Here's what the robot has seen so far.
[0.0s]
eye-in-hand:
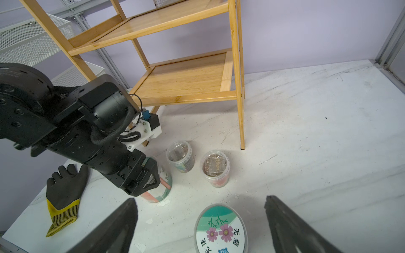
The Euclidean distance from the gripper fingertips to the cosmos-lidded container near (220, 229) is 0.17 m.
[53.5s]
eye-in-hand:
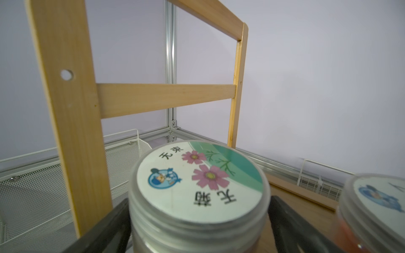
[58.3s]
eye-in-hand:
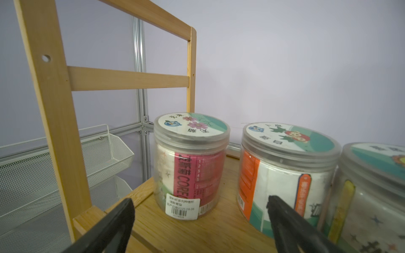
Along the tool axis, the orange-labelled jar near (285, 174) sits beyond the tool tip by 0.02 m.
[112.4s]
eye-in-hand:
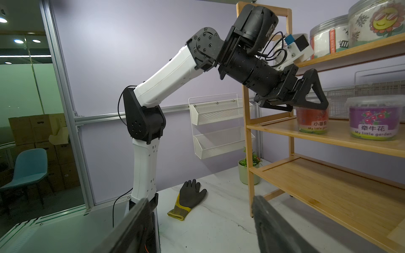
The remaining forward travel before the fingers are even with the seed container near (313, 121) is 0.22 m.
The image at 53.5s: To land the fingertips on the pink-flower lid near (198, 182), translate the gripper 0.00 m left, 0.03 m up and 0.01 m back.
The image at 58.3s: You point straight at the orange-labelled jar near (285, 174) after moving 0.07 m right and 0.00 m up.
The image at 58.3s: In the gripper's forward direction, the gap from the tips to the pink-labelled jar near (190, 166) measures 0.04 m.
